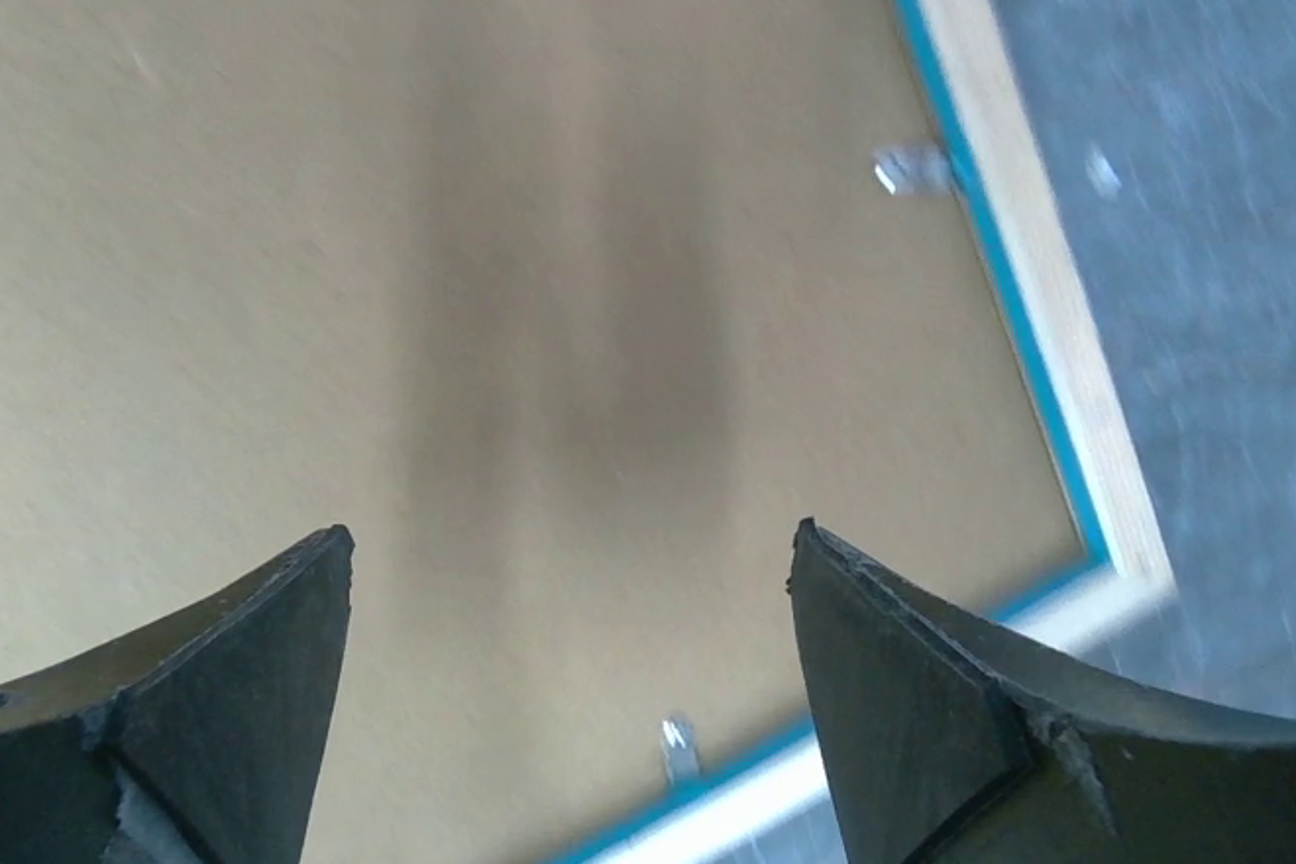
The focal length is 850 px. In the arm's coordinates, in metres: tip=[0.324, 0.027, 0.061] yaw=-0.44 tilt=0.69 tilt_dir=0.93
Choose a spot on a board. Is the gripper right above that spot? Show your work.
Board: pixel (342, 271)
Spot straight below the gripper: (537, 473)
Offset right in the picture ≈ -0.042 m
Offset up in the picture ≈ 0.048 m
Picture right, in the arm's axes = (cos(yaw), sin(yaw)) = (cos(-0.44), sin(-0.44)) = (0.905, -0.426)
Picture up, in the arm's axes = (-sin(yaw), cos(yaw)) = (0.426, 0.905)
Move = offset right * picture right + offset up * picture up = -0.042 * (0.905, -0.426) + 0.048 * (0.426, 0.905) = (-0.018, 0.061) m
New position = tip + move = (0.324, 0.027) + (-0.018, 0.061) = (0.306, 0.088) m
Length of the move = sqrt((-0.018)^2 + 0.061^2) = 0.064 m
Lined up (within 0.02 m)? 0.064 >= 0.02, so no
